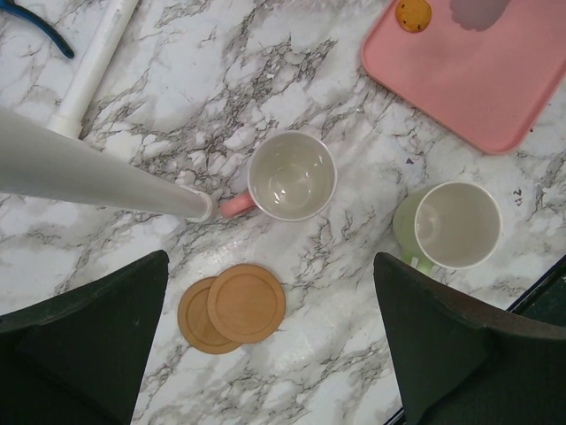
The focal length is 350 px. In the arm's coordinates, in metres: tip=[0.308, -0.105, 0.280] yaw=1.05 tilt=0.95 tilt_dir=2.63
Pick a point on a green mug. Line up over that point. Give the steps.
Green mug: pixel (448, 223)
Going straight down, the gripper lands at: (282, 249)
Offset right in the image: about 0.188 m
Offset up in the image: about 0.030 m
Image right, in the arm's axes = (cos(yaw), sin(yaw)) = (cos(1.05), sin(1.05)) = (0.498, 0.867)
Image up, in the arm's axes = (-sin(yaw), cos(yaw)) = (-0.867, 0.498)
Move = offset right * image right + offset up * image up = 0.188 * (0.498, 0.867) + 0.030 * (-0.867, 0.498) = (0.068, 0.178) m
Target = tip + move = (0.308, -0.105) + (0.068, 0.178) = (0.376, 0.073) m
Length of the move = sqrt(0.068^2 + 0.178^2) = 0.191 m
Lined up already (within 0.02 m)? 0.191 >= 0.02, so no
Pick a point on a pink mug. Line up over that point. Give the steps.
Pink mug: pixel (292, 173)
Going straight down, the gripper lands at: (282, 249)
Offset right in the image: about 0.012 m
Offset up in the image: about 0.088 m
Image right, in the arm's axes = (cos(yaw), sin(yaw)) = (cos(1.05), sin(1.05)) = (0.498, 0.867)
Image up, in the arm's axes = (-sin(yaw), cos(yaw)) = (-0.867, 0.498)
Move = offset right * image right + offset up * image up = 0.012 * (0.498, 0.867) + 0.088 * (-0.867, 0.498) = (-0.070, 0.054) m
Target = tip + move = (0.308, -0.105) + (-0.070, 0.054) = (0.238, -0.051) m
Length of the move = sqrt((-0.070)^2 + 0.054^2) = 0.088 m
Lined up already (within 0.02 m)? 0.088 >= 0.02, so no
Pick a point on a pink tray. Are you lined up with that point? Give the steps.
Pink tray: pixel (484, 79)
Going straight down, the gripper lands at: (282, 249)
Offset right in the image: about 0.244 m
Offset up in the image: about 0.206 m
Image right, in the arm's axes = (cos(yaw), sin(yaw)) = (cos(1.05), sin(1.05)) = (0.498, 0.867)
Image up, in the arm's axes = (-sin(yaw), cos(yaw)) = (-0.867, 0.498)
Move = offset right * image right + offset up * image up = 0.244 * (0.498, 0.867) + 0.206 * (-0.867, 0.498) = (-0.057, 0.314) m
Target = tip + move = (0.308, -0.105) + (-0.057, 0.314) = (0.251, 0.209) m
Length of the move = sqrt((-0.057)^2 + 0.314^2) = 0.319 m
Lined up (within 0.02 m)? 0.319 >= 0.02, so no
